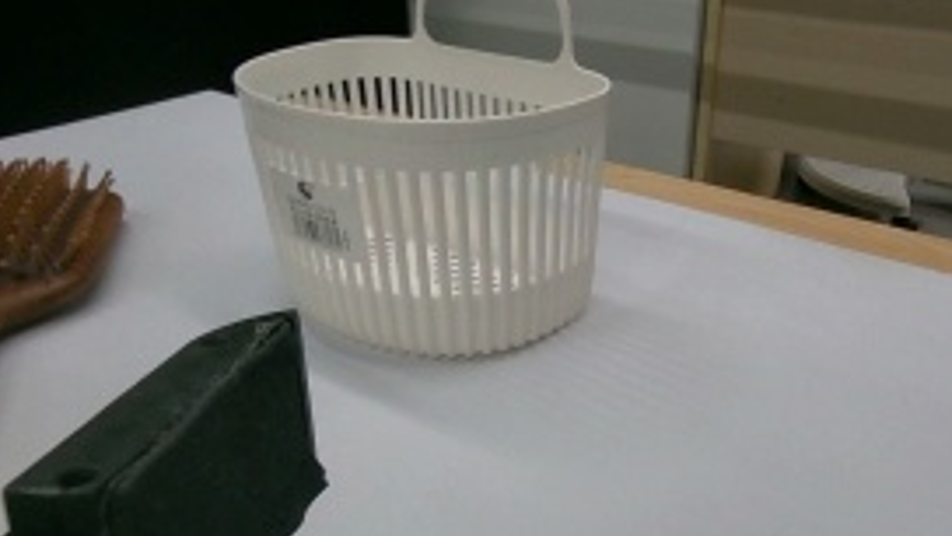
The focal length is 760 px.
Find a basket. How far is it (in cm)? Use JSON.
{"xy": [428, 145], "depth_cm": 26.1}
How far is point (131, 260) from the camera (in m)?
0.383
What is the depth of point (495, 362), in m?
0.310
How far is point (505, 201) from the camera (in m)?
0.279
